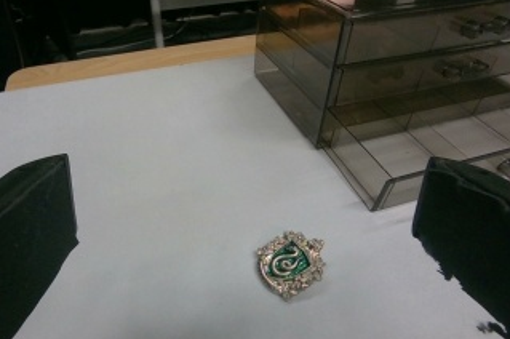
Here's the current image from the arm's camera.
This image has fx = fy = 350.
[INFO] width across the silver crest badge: 39 mm
